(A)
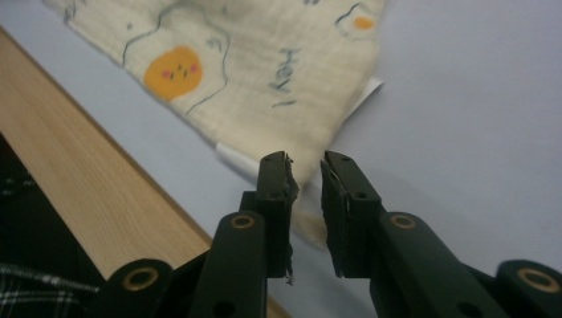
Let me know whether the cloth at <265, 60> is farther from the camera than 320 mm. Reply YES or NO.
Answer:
NO
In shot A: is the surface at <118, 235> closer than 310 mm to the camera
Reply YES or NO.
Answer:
YES
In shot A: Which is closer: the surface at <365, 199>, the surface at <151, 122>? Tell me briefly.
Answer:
The surface at <365, 199> is the nearer one.
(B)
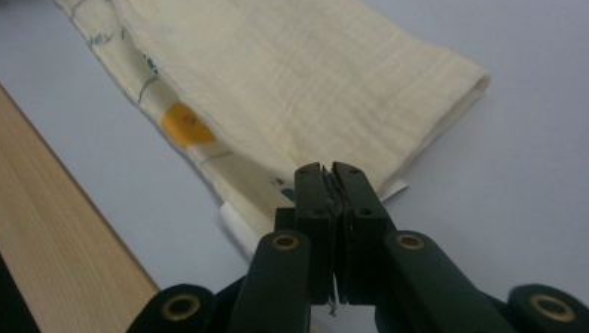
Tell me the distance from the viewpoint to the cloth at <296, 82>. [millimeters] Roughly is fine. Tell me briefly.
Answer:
It's roughly 180 mm from the lens.
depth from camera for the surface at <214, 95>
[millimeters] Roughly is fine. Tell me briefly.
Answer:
The camera is 180 mm from the surface at <214, 95>.
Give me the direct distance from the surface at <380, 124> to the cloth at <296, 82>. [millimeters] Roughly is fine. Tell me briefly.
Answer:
It's about 53 mm.
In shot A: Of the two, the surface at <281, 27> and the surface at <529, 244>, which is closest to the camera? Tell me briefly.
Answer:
the surface at <529, 244>
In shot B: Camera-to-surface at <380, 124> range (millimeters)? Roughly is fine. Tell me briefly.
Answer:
Estimated at 157 mm.
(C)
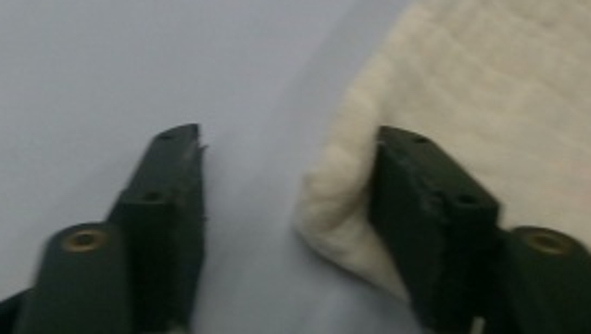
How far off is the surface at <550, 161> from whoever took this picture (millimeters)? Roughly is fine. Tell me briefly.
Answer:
124 mm or so.
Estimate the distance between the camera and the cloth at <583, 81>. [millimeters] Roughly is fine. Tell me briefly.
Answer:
The camera is 145 mm from the cloth at <583, 81>.
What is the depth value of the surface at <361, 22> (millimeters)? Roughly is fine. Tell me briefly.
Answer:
About 143 mm from the camera.
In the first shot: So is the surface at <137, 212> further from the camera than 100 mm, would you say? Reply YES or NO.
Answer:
YES
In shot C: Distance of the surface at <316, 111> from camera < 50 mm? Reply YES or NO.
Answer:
NO
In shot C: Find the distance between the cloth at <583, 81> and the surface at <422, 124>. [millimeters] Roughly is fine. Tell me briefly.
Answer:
Estimated: 60 mm.
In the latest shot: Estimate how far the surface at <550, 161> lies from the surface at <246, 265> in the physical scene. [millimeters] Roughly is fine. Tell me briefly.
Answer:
Somewhere around 81 mm.
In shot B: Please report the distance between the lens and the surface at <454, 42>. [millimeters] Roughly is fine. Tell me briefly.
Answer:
Maybe 189 mm.
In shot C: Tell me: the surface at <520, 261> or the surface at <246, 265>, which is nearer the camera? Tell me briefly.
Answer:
The surface at <520, 261> is closest.
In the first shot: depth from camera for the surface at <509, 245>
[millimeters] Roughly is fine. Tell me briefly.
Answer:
129 mm or so.
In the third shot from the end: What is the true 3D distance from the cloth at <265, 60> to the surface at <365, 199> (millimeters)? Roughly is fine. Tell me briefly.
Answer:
Estimated: 123 mm.
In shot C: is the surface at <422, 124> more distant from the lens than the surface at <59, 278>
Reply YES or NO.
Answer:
YES
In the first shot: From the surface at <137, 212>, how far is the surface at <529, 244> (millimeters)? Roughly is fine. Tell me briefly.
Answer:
Approximately 189 mm.
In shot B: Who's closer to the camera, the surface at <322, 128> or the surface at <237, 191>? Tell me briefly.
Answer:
The surface at <237, 191>, it seems.
